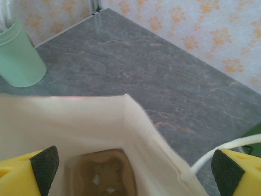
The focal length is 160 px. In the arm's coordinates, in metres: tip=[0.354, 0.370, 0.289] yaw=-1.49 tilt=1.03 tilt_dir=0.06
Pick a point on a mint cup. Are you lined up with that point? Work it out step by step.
Mint cup: pixel (20, 57)
Where the gripper would land if lowered vertically: (126, 186)
Error right in the image ≈ -0.252 m
Error up in the image ≈ 0.253 m
Image right, in the arm's axes = (cos(yaw), sin(yaw)) = (cos(-1.49), sin(-1.49)) = (0.081, -0.997)
Image up, in the arm's axes = (-sin(yaw), cos(yaw)) = (0.997, 0.081)
Move = error right · image right + error up · image up = -0.252 · (0.081, -0.997) + 0.253 · (0.997, 0.081) = (0.232, 0.272) m
Goal = tip + move = (0.354, 0.370) + (0.232, 0.272) = (0.586, 0.642) m
Distance to move = √(0.232² + 0.272²) = 0.358 m
Lined up (within 0.02 m)? 0.358 ≥ 0.02, so no
